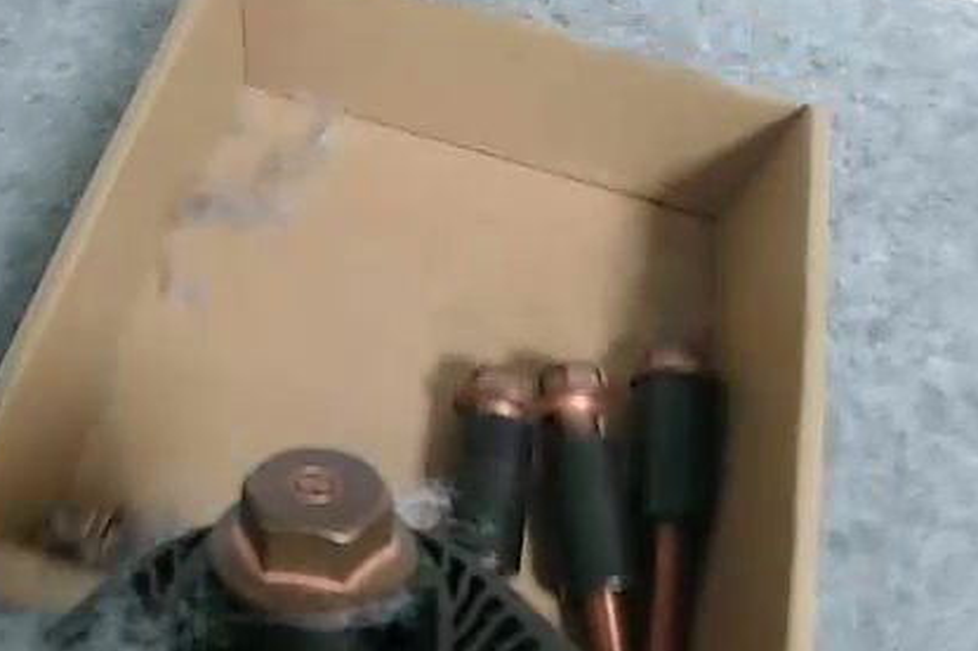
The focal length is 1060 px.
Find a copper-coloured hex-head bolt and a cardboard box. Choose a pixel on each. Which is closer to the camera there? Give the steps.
Copper-coloured hex-head bolt: pixel (314, 538), depth ≈ 10.6 cm
Cardboard box: pixel (498, 189), depth ≈ 29.4 cm
Compare the depths: 10.6 < 29.4
Answer: copper-coloured hex-head bolt
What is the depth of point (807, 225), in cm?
23.8
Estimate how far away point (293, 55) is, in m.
0.283
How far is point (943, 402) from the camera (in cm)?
28.0
